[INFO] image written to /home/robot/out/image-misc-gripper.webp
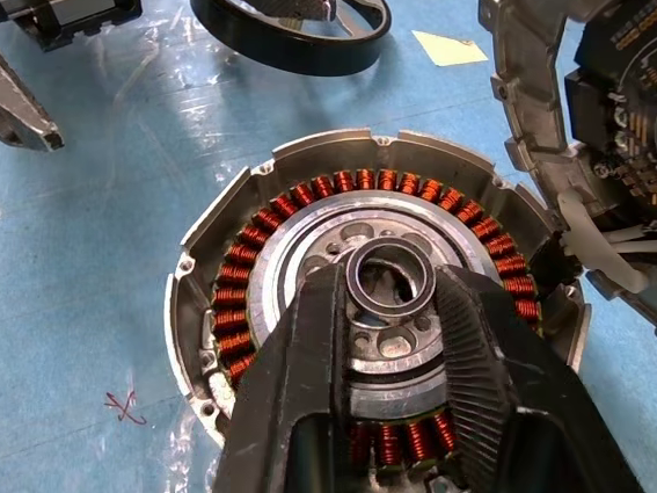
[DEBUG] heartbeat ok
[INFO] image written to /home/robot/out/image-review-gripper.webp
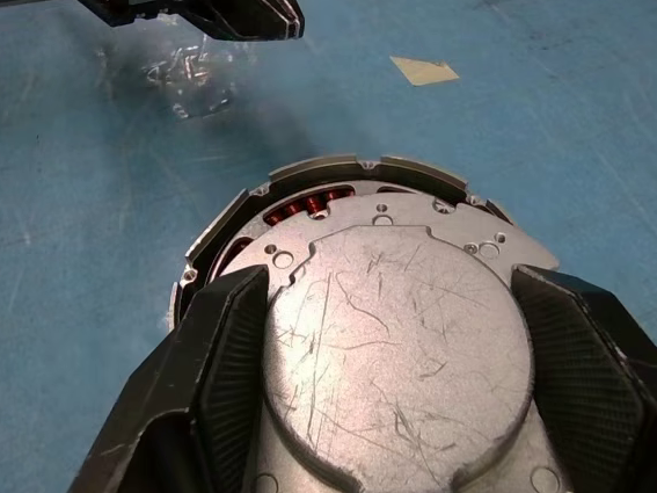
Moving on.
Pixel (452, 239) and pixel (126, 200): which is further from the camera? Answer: Of the two, pixel (452, 239) and pixel (126, 200), the farther is pixel (126, 200).
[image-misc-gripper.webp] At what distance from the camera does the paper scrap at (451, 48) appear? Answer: The paper scrap at (451, 48) is at a depth of 0.204 meters.
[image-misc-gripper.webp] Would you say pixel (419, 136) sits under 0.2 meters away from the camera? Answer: yes
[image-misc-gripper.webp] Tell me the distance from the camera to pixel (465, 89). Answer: From where the picture was taken, pixel (465, 89) is about 0.189 meters away.
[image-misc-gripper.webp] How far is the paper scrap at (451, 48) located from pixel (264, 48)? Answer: A straight line from the paper scrap at (451, 48) to pixel (264, 48) would be 0.089 meters long.
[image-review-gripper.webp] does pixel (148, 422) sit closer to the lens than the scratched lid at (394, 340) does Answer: yes
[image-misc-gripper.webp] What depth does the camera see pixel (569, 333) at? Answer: As far as I can tell, pixel (569, 333) is 0.098 meters from the camera.
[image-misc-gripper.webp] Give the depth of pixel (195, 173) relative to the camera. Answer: The camera sees pixel (195, 173) at a depth of 0.159 meters.
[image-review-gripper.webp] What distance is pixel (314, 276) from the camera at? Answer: In camera coordinates, pixel (314, 276) has a depth of 0.096 meters.
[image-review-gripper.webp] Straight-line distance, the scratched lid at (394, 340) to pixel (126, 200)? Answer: A straight line from the scratched lid at (394, 340) to pixel (126, 200) would be 0.130 meters long.
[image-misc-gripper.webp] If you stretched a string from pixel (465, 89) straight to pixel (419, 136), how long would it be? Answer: A string stretched from pixel (465, 89) to pixel (419, 136) would measure 0.080 meters.
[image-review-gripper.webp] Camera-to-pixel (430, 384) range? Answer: From where the picture was taken, pixel (430, 384) is about 0.079 meters away.
